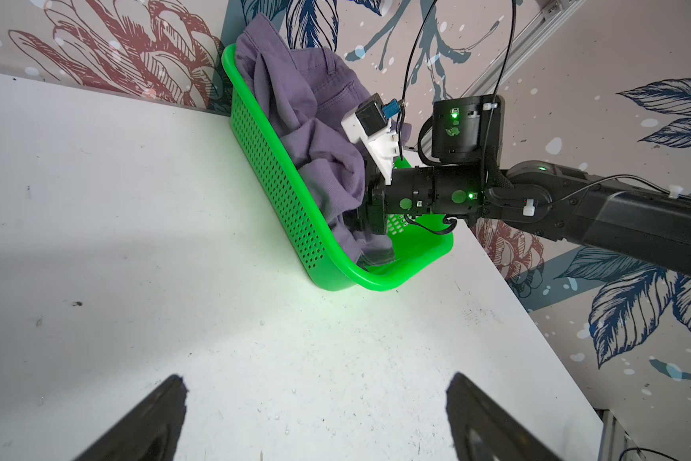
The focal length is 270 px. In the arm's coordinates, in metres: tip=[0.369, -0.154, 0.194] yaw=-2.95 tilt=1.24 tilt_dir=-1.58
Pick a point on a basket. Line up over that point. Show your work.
Basket: pixel (276, 186)
Spot straight below the gripper: (204, 439)
Error right in the picture ≈ 0.016 m
Error up in the picture ≈ 0.247 m
Picture right, in the arm's axes = (cos(yaw), sin(yaw)) = (cos(-2.95), sin(-2.95)) = (-0.982, -0.190)
Picture up, in the arm's axes = (-sin(yaw), cos(yaw)) = (0.190, -0.982)
Move = error right * picture right + error up * picture up = 0.016 * (-0.982, -0.190) + 0.247 * (0.190, -0.982) = (0.031, -0.246) m
Goal = tip + move = (0.369, -0.154) + (0.031, -0.246) = (0.400, -0.400) m
Length of the move = sqrt(0.031^2 + (-0.246)^2) = 0.248 m
Already lined up (within 0.02 m)? 0.248 >= 0.02, so no
